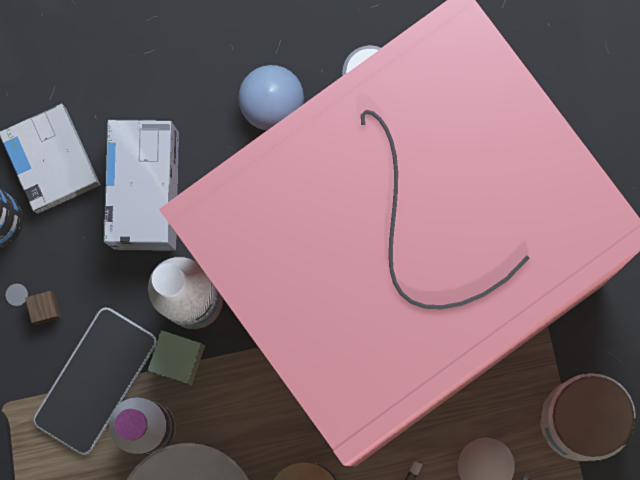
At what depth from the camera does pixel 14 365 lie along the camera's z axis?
213.9 cm

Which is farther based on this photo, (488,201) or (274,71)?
(274,71)

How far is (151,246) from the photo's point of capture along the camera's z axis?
2109 mm

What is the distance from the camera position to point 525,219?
1.71 metres

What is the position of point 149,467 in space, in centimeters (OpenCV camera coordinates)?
(-17.1, 22.8, 208.4)

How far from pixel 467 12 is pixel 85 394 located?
0.64 metres

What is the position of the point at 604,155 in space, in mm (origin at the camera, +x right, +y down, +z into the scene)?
(292, -87, 2138)

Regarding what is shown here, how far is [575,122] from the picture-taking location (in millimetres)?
2143

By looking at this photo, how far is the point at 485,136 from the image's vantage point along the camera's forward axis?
67.55 inches

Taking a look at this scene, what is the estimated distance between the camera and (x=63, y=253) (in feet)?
7.05

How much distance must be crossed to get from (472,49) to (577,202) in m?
0.15

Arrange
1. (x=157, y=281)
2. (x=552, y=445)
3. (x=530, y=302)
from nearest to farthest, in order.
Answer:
(x=530, y=302) < (x=157, y=281) < (x=552, y=445)

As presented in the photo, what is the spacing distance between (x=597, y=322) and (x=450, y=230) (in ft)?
1.50

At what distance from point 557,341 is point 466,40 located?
491mm

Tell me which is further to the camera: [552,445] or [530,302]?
[552,445]

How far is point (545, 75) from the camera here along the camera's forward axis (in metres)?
2.15

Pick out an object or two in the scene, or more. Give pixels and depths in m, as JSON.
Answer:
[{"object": "cube", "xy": [43, 307], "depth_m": 2.117}, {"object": "box", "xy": [49, 158], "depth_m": 2.132}]

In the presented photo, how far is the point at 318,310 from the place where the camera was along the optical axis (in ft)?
5.59
